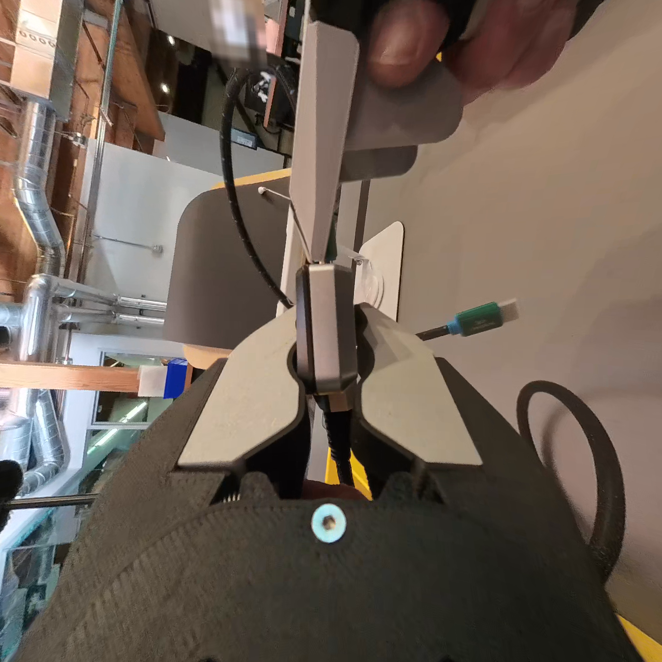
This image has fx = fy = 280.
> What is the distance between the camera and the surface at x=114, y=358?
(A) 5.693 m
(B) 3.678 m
(B) 3.678 m
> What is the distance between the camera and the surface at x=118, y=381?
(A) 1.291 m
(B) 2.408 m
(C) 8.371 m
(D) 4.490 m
(B) 2.408 m
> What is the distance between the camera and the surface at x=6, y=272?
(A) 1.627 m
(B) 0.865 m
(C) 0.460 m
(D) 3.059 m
(D) 3.059 m
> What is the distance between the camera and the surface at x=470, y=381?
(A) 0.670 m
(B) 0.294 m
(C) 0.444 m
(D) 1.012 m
(B) 0.294 m
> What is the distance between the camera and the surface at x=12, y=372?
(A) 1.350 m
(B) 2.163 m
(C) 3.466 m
(B) 2.163 m
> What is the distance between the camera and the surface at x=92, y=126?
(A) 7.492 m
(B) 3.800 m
(B) 3.800 m
